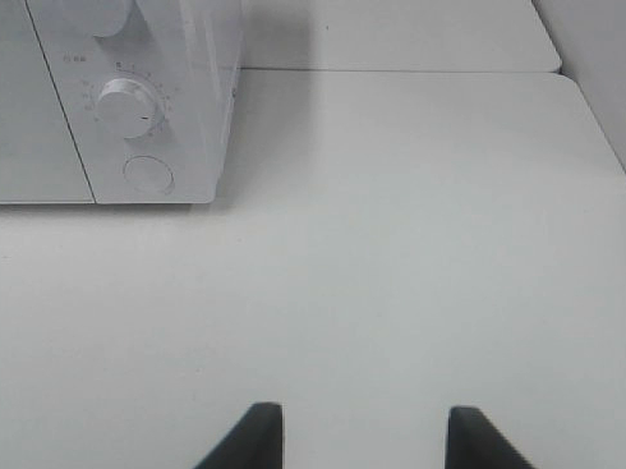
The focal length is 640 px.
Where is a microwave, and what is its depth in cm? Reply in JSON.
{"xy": [97, 101], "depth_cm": 42.7}
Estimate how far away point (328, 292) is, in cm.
47.2
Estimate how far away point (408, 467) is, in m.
0.380
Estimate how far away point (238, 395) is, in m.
0.410
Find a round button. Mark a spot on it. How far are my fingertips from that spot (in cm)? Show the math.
Where the fingertips would meet: at (370, 449), depth ≈ 12.0 cm
Round button: at (148, 173), depth ≈ 49.1 cm
Forward = object depth − fingertip depth = 49.1 − 12.0 = 37.1 cm
Right of the fingertips ≈ -16.9 cm
Down from the fingertips ≈ -11.6 cm
Straight-line distance = √(forward² + right² + down²) = √(37.1² + (-16.9)² + (-11.6)²) = 42.4 cm
